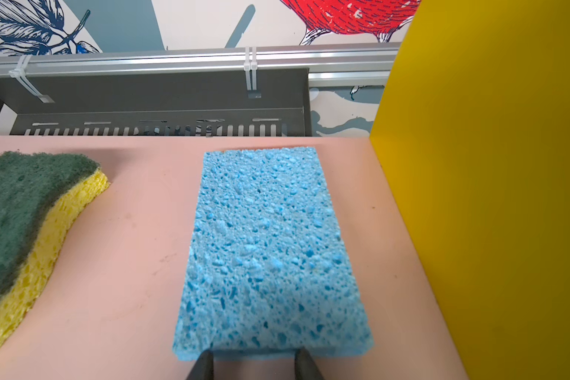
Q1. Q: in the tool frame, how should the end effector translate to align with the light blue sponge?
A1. 8 mm to the right / 22 mm up.

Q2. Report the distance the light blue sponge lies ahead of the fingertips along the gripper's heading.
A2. 37 mm.

